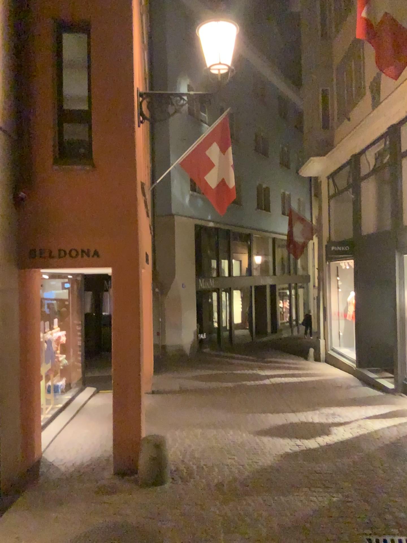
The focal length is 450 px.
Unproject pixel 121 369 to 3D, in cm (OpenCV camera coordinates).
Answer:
(-84, 106, 463)

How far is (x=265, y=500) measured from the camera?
154 inches

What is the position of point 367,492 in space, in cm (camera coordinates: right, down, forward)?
(149, 205, 411)

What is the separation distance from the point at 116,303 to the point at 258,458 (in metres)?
2.27

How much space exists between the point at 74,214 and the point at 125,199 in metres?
0.54

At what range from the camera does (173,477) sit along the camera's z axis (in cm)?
441

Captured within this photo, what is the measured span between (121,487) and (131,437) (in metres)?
0.50

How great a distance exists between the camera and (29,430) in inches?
175

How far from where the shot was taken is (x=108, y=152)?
15.5ft

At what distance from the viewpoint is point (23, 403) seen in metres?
4.44

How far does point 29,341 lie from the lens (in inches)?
180

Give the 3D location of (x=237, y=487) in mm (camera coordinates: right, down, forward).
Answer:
(321, 2048, 4172)

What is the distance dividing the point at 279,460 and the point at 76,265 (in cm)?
299

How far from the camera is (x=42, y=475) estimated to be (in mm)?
4379

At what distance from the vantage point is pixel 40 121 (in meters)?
4.65

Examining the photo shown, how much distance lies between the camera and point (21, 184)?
460cm

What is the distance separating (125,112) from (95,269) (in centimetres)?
168
